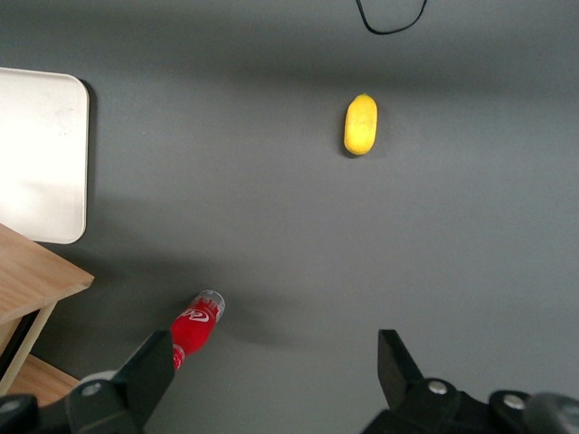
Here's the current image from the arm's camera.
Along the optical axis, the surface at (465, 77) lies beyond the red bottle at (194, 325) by 3 inches.
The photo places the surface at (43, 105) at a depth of 22 inches.
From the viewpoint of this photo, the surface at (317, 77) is 21 inches away.
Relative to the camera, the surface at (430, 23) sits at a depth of 21 inches.
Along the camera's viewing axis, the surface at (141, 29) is 21 inches out.
